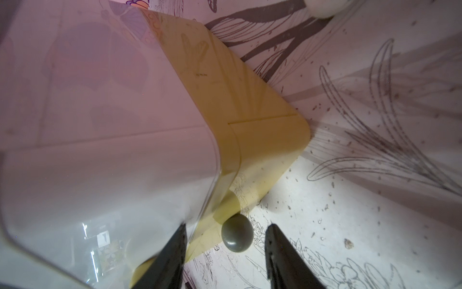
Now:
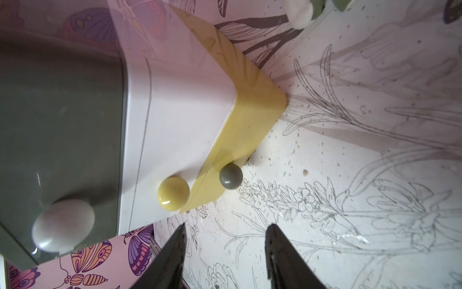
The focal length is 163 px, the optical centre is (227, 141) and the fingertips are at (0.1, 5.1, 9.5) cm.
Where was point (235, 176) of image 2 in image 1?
[241, 236]
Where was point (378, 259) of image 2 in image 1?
out of view
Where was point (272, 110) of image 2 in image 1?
[287, 155]
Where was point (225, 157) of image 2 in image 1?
[228, 208]
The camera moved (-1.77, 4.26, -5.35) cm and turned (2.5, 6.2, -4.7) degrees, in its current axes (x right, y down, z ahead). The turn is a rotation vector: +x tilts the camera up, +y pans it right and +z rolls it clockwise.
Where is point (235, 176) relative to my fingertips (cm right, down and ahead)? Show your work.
Same point in image 1: (241, 236)
Lens distortion: small
Corrected for the turn = (241, 236) rotated by (-2.5, -6.2, 4.7) degrees = (215, 246)
Disparity in y = 246 − 176 = 70 px
Pixels from centre = 246 − 141 = 105 px
Depth = (focal length × move down − pixels from centre × move ahead) / disparity = (163 × 4.26 − 105 × (-5.35)) / 70 = (694.38 − (-561.75)) / 70 = 1256.13 / 70 = 17.9 cm
Right of the camera ≈ 0.9 cm
Down from the camera ≈ 3.6 cm
From the fingertips = (right, down, depth) − fingertips = (0.9, 3.6, 17.9) − (0.1, 5.1, 9.5) = (0.8, -1.5, 8.4) cm
If I closed now, would that point be between the fingertips? no
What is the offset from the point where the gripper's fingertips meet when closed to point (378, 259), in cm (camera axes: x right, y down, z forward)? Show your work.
Same point in image 1: out of view, so can't triangulate
Depth ≈ 12.4 cm
Right of the camera ≈ 11.5 cm
Down from the camera ≈ 8.4 cm
From the fingertips = (right, down, depth) − fingertips = (11.5, 8.4, 12.4) − (0.1, 5.1, 9.5) = (11.4, 3.3, 2.9) cm
If I closed now, would that point be between the fingertips? no
